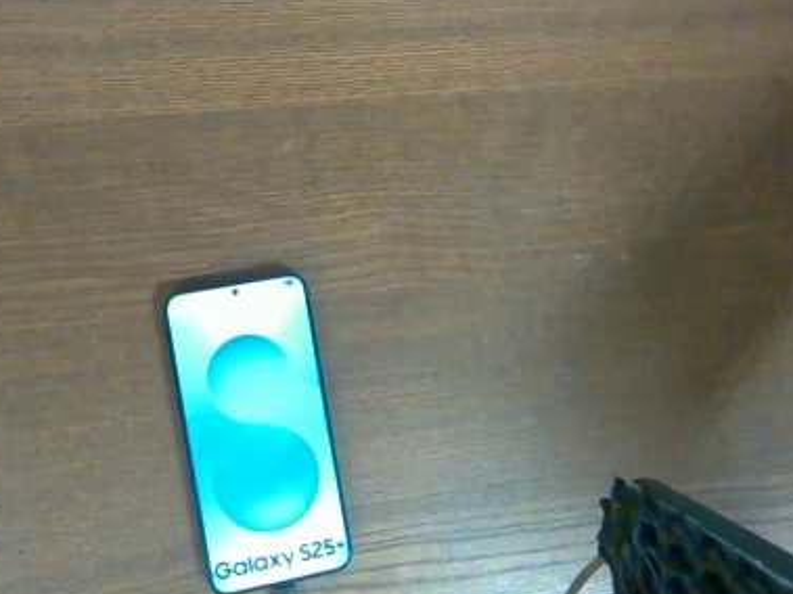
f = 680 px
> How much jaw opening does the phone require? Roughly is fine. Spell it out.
Seven centimetres.
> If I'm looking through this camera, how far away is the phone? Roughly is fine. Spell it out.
Thirty-five centimetres.
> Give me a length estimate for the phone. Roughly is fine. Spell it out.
Sixteen centimetres.
